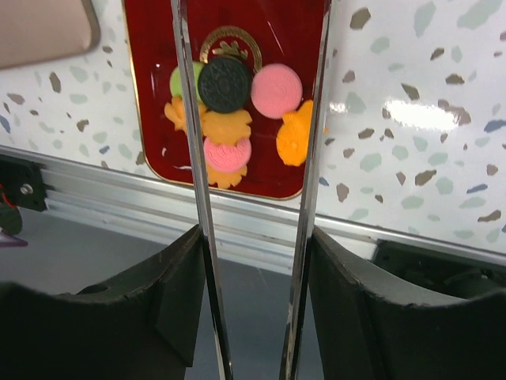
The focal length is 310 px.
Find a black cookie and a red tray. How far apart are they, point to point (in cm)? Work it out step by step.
Black cookie: at (224, 83), depth ≈ 25.9 cm
Red tray: at (285, 27), depth ≈ 24.4 cm
Difference in the image plane ≈ 6.4 cm
Depth difference = 25.9 - 24.4 = 1.5 cm
Distance = √(difference in the image plane² + depth difference²) = √(6.4² + 1.5²) = 6.6 cm
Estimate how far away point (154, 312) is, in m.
0.073
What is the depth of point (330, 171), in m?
0.299
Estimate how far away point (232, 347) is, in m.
0.466
